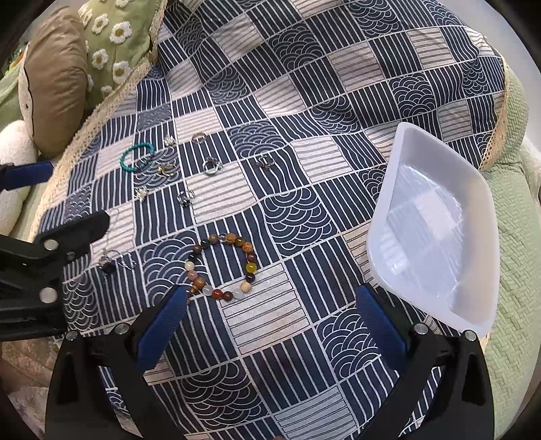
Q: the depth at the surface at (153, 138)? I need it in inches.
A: about 10.9 in
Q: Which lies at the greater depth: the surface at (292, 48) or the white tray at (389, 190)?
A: the surface at (292, 48)
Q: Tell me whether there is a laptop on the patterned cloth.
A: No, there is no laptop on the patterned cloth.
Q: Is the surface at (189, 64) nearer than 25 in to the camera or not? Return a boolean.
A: true
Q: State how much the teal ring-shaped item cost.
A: The photo can't show what the teal ring-shaped item cost, so I can't tell.
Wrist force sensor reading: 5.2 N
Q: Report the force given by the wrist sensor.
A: The wrist force sensor reads 5.2 N.
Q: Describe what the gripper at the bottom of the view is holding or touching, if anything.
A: The gripper doesn't appear to be holding or touching anything.
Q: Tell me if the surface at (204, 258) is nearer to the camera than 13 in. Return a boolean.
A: true
